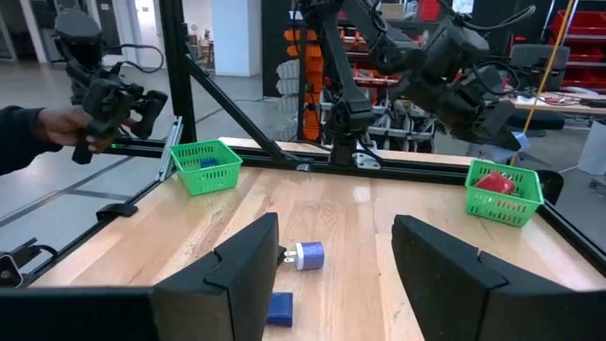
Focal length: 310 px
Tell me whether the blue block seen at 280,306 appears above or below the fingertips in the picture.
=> Below.
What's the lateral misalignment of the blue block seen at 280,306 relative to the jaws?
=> Left 3.7 cm.
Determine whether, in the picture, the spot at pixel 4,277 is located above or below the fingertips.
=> Below.
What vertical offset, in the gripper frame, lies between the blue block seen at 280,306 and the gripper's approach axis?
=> Down 19.3 cm.
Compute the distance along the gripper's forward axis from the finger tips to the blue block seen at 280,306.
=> Around 16.0 cm.
